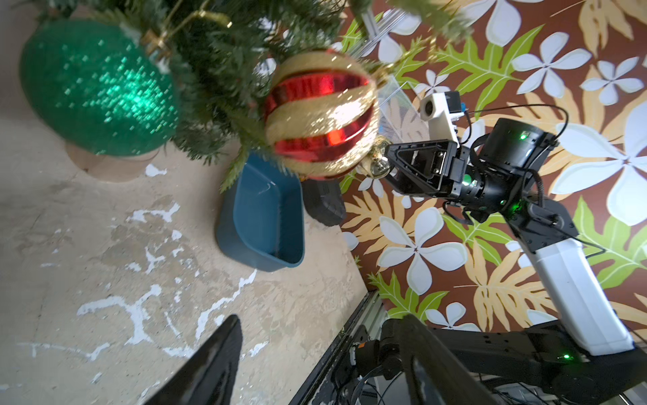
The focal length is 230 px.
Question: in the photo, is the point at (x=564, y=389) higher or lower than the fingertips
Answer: lower

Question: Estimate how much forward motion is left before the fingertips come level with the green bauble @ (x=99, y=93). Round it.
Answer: 4 centimetres

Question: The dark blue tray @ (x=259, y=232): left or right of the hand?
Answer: left

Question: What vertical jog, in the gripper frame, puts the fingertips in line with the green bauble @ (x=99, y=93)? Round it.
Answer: 8 centimetres up

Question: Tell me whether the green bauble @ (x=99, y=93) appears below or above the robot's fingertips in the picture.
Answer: above

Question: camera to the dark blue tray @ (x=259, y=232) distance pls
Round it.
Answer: 46 centimetres

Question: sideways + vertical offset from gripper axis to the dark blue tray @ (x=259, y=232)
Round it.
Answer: 13 centimetres to the left, then 17 centimetres down

